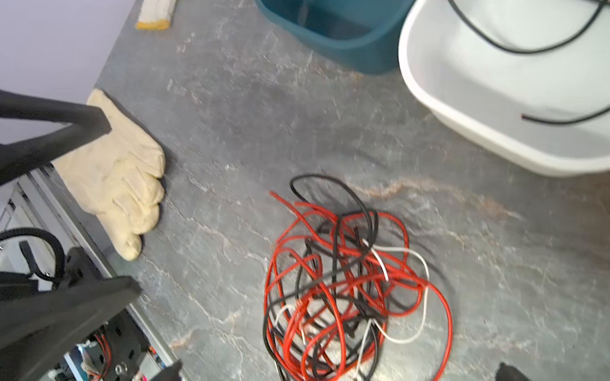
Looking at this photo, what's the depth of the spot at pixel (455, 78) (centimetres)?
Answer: I'd estimate 25.6 cm.
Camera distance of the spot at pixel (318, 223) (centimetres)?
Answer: Close to 30.2 cm.
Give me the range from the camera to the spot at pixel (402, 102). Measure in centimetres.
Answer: The camera is 28.1 cm from the spot at pixel (402, 102).
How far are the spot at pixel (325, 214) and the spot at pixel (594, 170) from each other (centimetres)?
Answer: Approximately 18.4 cm.
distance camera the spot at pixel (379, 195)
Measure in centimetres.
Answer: About 27.6 cm.
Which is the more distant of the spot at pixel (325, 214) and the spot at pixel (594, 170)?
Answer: Farther: the spot at pixel (325, 214)
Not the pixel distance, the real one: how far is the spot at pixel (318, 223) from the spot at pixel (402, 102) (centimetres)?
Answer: Somewhere around 12.8 cm.
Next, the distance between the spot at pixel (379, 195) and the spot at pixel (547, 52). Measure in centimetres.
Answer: It's about 16.2 cm.
